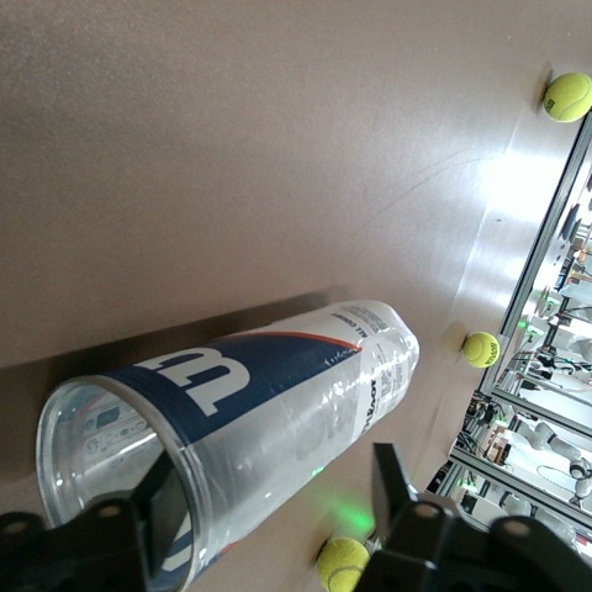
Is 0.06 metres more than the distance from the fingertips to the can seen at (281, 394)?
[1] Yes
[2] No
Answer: [1] Yes
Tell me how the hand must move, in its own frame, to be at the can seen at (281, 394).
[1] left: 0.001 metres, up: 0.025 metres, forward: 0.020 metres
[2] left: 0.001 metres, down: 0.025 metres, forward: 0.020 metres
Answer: [1] left: 0.001 metres, up: 0.025 metres, forward: 0.020 metres
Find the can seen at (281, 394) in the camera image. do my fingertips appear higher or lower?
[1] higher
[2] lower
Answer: [2] lower
